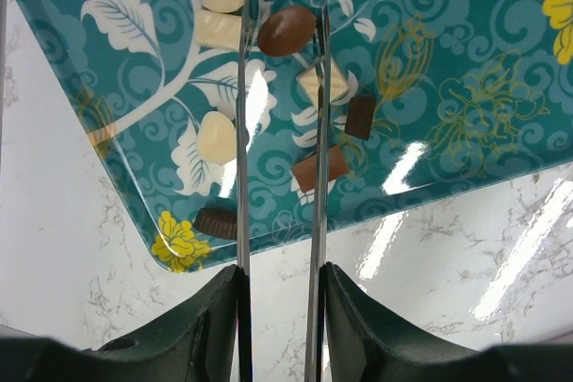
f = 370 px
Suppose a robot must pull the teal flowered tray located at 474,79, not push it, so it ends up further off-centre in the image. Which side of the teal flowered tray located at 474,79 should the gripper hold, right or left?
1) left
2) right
2
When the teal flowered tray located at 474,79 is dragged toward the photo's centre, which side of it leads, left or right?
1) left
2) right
1
